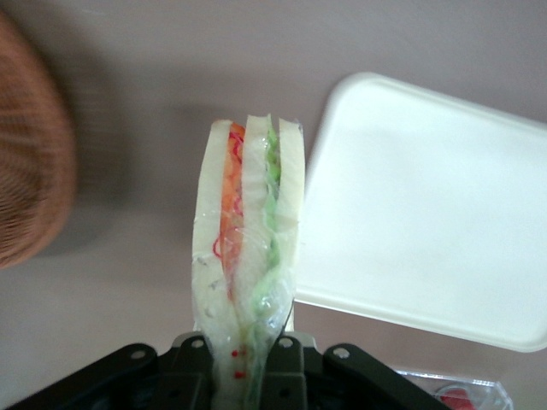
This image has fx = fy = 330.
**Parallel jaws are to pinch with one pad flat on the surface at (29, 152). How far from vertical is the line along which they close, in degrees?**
15 deg

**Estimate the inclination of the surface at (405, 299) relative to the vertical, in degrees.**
89 deg

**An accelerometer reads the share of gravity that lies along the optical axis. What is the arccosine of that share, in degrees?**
25 deg

